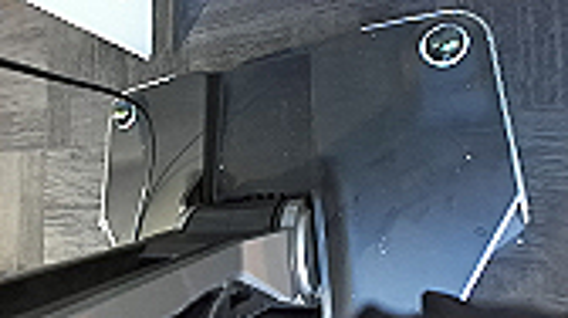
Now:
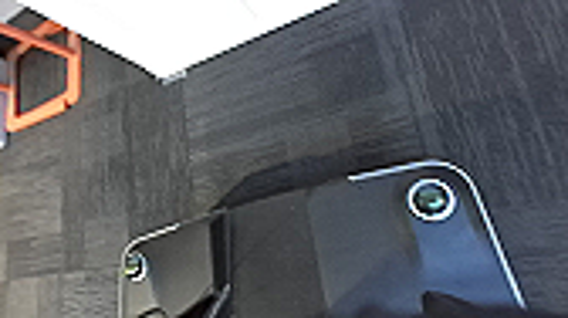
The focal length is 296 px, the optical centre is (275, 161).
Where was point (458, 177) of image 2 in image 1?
[476, 24]
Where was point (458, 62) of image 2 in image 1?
out of view
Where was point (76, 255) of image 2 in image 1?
[60, 131]
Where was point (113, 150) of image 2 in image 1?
hidden
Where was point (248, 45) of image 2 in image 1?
out of view
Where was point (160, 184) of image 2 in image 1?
[153, 64]
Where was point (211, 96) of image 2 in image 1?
out of view
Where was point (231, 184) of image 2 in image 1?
[229, 68]
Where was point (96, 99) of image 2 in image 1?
out of view
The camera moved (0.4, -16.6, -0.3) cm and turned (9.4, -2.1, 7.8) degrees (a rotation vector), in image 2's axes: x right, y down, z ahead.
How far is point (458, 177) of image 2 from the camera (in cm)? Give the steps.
Match in image 1: (476, 24)
Lens distortion: small
With the camera's turn undone = (476, 24) rotated by (-9.4, 2.1, -7.8) degrees = (462, 52)
Shift in y = 52 - 177 = -125 px
Pixels from centre = 52 - 161 = -109 px
Depth = (focal length × move down - pixels from centre × move ahead) / shift = (296 × (-16.6) - (-109) × (-0.3)) / (-125) = (-4913.6 - 32.7) / (-125) = -4946.3 / (-125) = 39.6 cm
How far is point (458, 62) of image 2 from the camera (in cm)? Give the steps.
Match in image 1: out of view, so can't triangulate
Depth by eye ≈ 66.0 cm
